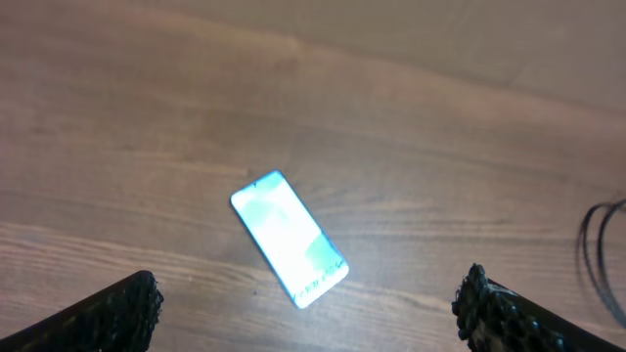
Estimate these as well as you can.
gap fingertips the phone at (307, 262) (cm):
28.9
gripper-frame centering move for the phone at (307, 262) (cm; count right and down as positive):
(-0.7, 18.5)
